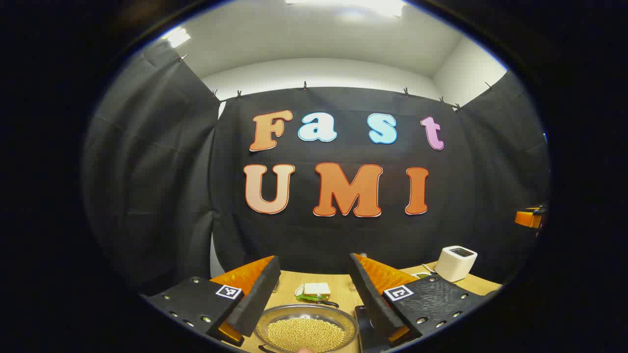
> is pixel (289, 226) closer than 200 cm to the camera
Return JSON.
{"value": true}
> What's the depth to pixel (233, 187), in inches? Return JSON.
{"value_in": 37.4}
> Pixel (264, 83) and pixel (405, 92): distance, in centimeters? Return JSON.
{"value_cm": 123.4}
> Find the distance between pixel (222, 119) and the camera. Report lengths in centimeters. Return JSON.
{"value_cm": 104.1}
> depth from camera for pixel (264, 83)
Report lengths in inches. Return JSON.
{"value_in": 45.3}
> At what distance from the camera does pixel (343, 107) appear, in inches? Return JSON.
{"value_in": 35.7}
